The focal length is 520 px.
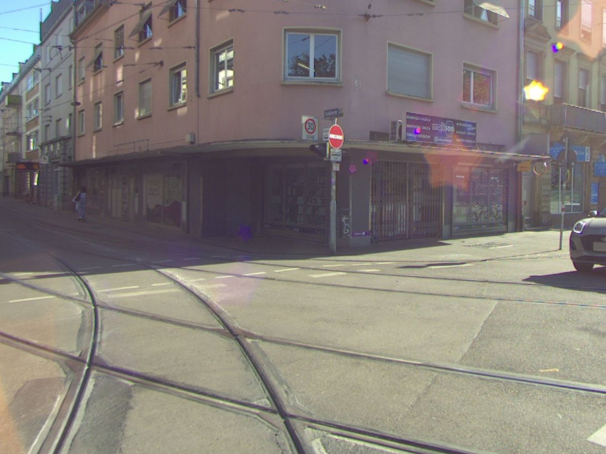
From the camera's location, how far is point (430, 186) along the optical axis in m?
17.6

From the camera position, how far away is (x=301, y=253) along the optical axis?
1258 centimetres

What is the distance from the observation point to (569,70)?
22821mm

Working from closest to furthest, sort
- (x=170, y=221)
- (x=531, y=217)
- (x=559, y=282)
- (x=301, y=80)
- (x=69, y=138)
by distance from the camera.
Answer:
(x=559, y=282), (x=301, y=80), (x=170, y=221), (x=531, y=217), (x=69, y=138)

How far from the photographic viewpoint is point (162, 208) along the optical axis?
20.5 metres

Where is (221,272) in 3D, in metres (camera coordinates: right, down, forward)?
(-1.41, 0.76, 9.04)

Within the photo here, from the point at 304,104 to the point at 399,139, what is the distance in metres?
2.84

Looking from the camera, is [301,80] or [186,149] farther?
[186,149]

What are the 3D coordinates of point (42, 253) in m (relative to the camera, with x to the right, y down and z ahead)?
(-5.95, 0.56, 11.89)

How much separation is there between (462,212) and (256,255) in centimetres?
1313

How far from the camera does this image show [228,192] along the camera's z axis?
18.2 m

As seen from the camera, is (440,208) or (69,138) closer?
(440,208)

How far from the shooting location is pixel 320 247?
45.4 ft

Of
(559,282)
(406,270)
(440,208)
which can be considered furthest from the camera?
(440,208)

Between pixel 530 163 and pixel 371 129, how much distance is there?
24.8 feet

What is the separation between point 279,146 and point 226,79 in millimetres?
3330

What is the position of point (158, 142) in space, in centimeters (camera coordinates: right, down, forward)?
(-584, -330, 2082)

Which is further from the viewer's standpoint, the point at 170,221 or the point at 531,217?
the point at 531,217

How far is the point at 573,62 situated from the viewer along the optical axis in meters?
22.8

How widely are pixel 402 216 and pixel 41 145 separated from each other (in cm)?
3599

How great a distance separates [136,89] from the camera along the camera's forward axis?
22.9 m

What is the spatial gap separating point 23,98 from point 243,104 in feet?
145

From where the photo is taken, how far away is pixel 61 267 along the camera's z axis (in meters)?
9.80
